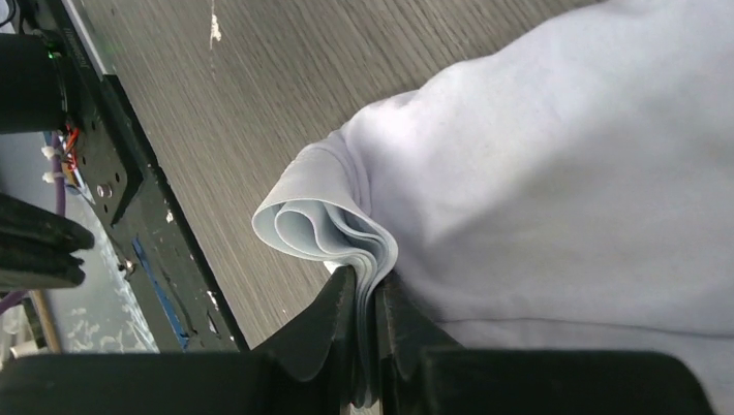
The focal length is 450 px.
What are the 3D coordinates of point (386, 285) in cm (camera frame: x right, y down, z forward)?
(0.5, 2.1, 12.1)

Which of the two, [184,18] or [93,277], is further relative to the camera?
[93,277]

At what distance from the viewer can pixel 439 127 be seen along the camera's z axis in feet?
0.404

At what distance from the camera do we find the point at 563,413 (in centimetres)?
3.1

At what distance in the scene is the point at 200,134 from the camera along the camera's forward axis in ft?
0.736

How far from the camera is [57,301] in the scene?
0.498 meters

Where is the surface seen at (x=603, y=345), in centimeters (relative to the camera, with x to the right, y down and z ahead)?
(5.9, 3.4, 10.9)

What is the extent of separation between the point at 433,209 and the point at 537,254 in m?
0.031

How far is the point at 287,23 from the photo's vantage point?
0.166 metres

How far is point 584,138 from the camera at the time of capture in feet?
0.329

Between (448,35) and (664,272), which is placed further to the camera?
(448,35)

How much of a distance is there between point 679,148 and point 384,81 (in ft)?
0.274

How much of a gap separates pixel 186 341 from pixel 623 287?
26.2 centimetres

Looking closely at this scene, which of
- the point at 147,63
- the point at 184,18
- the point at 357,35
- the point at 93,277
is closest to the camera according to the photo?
the point at 357,35

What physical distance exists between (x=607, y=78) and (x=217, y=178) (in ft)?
0.588

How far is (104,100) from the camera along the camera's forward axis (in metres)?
0.285

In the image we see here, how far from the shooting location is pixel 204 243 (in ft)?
0.807

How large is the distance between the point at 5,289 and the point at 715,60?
155 millimetres

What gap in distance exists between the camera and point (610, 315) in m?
0.106

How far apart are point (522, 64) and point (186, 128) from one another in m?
0.181

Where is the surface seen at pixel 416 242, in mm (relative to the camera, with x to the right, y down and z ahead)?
(15, 10, 133)

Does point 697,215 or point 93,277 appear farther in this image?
point 93,277

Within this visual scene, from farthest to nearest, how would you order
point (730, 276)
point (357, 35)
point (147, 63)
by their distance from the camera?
point (147, 63) > point (357, 35) > point (730, 276)
